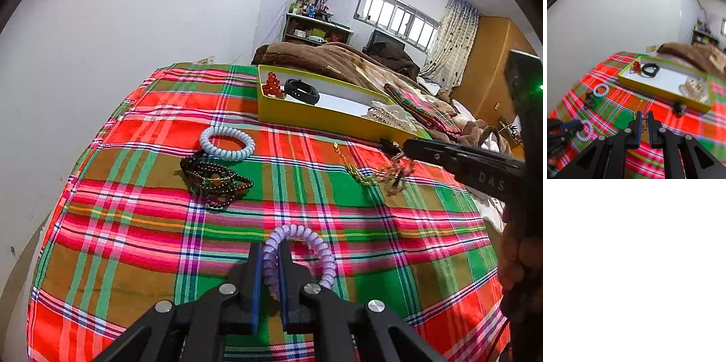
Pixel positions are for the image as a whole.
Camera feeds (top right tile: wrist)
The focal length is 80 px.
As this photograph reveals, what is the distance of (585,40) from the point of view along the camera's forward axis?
0.604 m

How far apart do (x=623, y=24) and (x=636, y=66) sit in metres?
0.772

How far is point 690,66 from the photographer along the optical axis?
34.9 cm

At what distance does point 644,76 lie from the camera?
10.97 inches

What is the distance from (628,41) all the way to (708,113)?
1006 millimetres

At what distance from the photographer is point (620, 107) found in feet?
0.667

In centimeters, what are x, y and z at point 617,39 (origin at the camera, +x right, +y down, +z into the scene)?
(-21.9, -54.3, 79.5)

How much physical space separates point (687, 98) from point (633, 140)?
15.6 cm

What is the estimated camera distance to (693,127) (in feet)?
0.469

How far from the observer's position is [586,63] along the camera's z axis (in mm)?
748

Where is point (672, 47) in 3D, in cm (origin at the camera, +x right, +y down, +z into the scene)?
(20.9, -25.3, 42.7)

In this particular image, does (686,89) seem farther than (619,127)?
Yes

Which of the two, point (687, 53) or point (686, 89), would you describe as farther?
point (687, 53)

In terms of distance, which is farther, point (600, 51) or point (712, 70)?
point (600, 51)

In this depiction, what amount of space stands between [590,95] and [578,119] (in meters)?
0.082

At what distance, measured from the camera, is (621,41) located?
84.1 centimetres

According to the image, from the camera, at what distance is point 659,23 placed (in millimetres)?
911
